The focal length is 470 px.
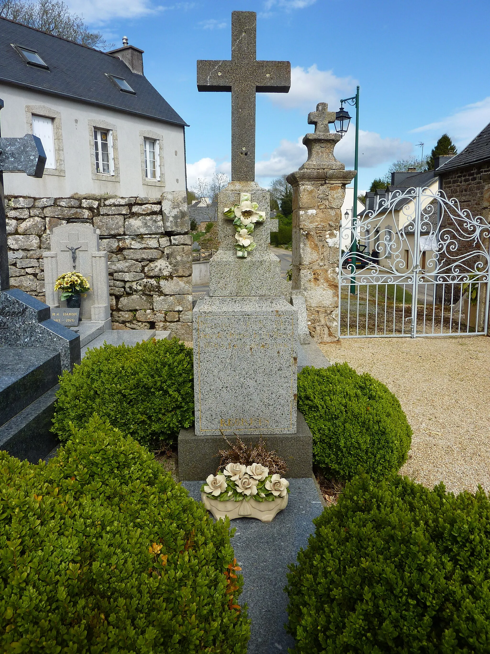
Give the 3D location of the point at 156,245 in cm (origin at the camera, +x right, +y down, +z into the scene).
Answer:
(-155, -143, 823)

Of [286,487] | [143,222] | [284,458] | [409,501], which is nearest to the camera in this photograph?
[409,501]

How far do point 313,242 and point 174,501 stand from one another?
701cm

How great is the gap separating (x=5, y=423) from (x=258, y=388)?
170 cm

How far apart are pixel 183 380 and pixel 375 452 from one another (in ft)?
5.09

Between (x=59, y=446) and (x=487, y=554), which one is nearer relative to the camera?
(x=487, y=554)

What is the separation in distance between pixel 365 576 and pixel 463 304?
10755 mm

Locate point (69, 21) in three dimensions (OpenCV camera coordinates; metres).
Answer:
(-8.71, -15.12, 23.33)

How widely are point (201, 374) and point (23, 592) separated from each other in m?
2.08

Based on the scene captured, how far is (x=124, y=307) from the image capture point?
8.47 metres

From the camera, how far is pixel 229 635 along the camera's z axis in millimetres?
1503

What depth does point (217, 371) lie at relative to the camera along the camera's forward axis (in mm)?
3334

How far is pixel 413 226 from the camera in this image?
8766 mm

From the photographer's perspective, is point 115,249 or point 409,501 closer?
point 409,501

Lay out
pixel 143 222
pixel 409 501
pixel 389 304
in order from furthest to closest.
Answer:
1. pixel 389 304
2. pixel 143 222
3. pixel 409 501

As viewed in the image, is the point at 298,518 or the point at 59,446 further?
the point at 59,446

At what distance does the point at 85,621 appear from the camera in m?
1.29

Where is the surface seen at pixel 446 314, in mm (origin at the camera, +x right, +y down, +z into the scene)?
(5113, -322, 11938)

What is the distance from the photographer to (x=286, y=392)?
3.38m

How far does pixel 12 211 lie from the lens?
8086 millimetres

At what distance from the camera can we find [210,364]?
10.9ft

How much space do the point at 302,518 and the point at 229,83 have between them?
3.16 meters

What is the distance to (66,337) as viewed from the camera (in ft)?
13.7
